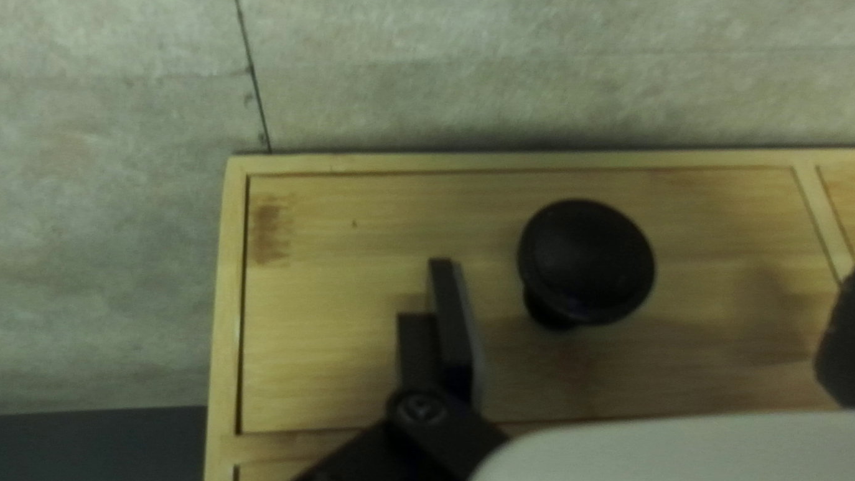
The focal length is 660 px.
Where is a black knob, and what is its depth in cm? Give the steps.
Location: (585, 256)
Opposite edges: (519, 271), (652, 252)
Size in the image = √((652 - 519)² + (271 - 252)²) = 134 px
Real size ≈ 3.3 cm
Distance from the camera = focal length · real size / size in the image = 660 · 3.3 / 134 = 16.3 cm
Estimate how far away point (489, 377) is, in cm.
16.0
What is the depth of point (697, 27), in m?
0.154
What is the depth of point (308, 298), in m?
0.167
